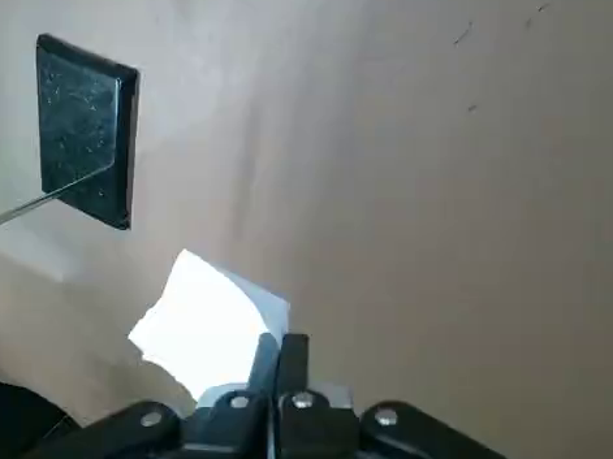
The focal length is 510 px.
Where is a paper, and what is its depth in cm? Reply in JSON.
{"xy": [210, 317], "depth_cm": 17.3}
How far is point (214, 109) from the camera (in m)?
0.513
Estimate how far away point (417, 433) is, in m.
0.096
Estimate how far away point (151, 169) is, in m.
0.578
